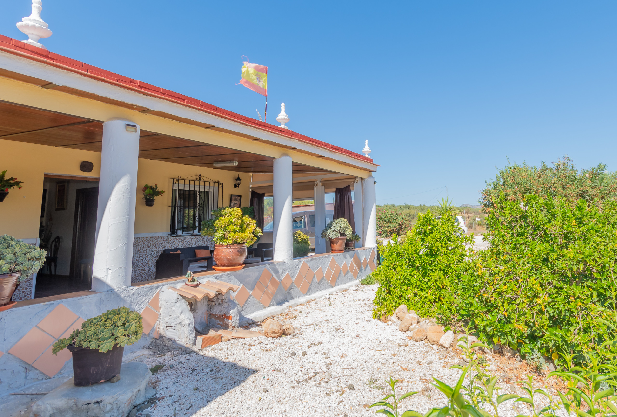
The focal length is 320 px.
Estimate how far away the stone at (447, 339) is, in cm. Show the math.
Opposite edges: (451, 330), (443, 347)
Actual size: about 21.2 cm
Size in pixels = sqrt((451 - 443)^2 + (347 - 330)^2) = 19 px
Depth = focal length * actual size / size in pixels = 320 * 21.2 / 19 = 357.1 cm
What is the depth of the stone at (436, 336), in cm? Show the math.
Opposite edges: (435, 325), (435, 344)
Actual size: about 22.6 cm
Size in pixels = 344 - 325 = 19 px
Depth = focal length * actual size / size in pixels = 320 * 22.6 / 19 = 380.6 cm
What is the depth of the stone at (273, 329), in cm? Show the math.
Opposite edges: (263, 328), (282, 328)
Actual size: about 24.2 cm
Size in pixels = 282 - 263 = 19 px
Depth = focal length * actual size / size in pixels = 320 * 24.2 / 19 = 407.6 cm
